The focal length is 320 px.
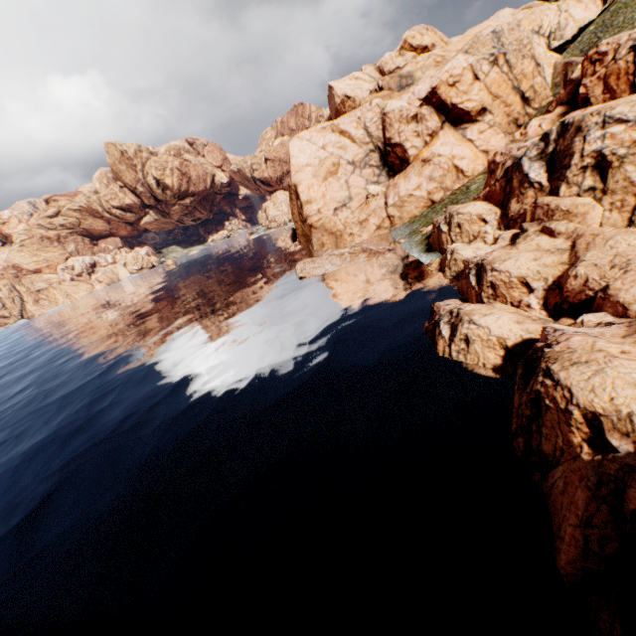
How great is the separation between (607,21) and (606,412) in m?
80.0

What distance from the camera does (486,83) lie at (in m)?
49.2

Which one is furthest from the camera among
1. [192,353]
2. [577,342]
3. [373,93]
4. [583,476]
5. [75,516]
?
[373,93]

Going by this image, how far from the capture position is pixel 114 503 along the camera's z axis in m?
16.6

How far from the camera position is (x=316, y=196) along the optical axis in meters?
57.3

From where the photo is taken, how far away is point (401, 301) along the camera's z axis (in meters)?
27.0

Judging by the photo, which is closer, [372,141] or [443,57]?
[372,141]

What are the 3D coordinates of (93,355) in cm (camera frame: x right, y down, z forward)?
(-3024, 503, 4291)

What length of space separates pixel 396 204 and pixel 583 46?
4393cm

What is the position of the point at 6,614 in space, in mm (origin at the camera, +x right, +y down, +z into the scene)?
(-12675, 12068, 12938)

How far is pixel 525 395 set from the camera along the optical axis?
37.4 ft

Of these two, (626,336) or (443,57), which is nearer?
(626,336)

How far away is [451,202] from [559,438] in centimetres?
4025

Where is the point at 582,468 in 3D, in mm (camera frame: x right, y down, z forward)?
(7378, 4194, 8859)

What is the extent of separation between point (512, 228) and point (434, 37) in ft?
234

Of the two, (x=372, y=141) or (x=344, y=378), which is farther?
(x=372, y=141)

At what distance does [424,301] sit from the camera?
2564cm

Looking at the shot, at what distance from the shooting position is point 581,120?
71.9ft

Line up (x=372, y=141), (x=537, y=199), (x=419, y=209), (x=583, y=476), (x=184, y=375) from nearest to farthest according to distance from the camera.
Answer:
(x=583, y=476) → (x=537, y=199) → (x=184, y=375) → (x=419, y=209) → (x=372, y=141)

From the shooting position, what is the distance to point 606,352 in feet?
32.0

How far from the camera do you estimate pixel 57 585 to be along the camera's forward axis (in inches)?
526

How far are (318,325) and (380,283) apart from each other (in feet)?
28.2

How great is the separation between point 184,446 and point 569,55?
84.4 metres
